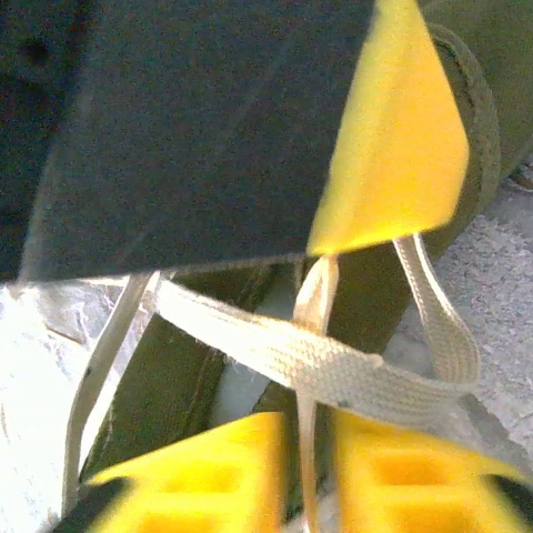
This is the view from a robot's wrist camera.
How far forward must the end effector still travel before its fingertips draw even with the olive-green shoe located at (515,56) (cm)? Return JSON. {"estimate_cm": 7}
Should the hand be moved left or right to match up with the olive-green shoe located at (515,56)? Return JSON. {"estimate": "right"}
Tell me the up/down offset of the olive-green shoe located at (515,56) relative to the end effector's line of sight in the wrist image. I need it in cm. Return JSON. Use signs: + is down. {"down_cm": -7}
